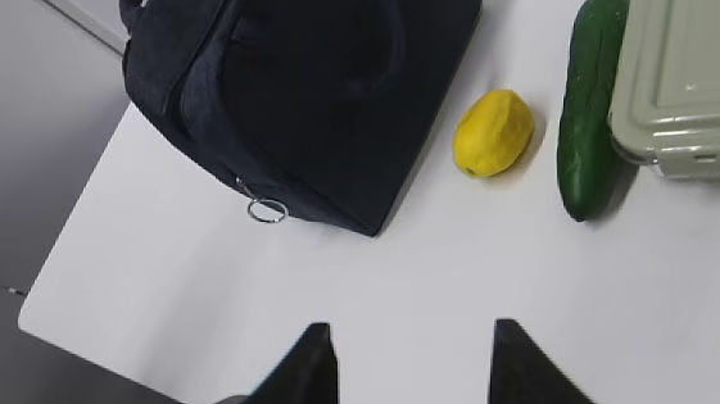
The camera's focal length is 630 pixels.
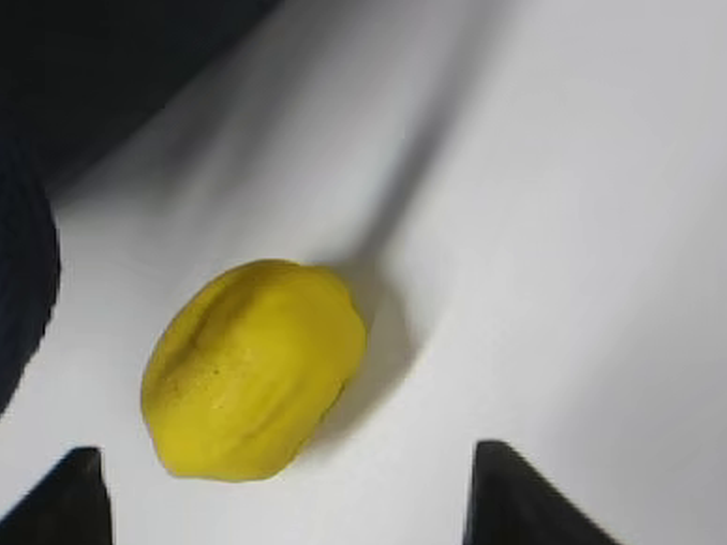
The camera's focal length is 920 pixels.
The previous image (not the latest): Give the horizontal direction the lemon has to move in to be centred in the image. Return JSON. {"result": "left"}
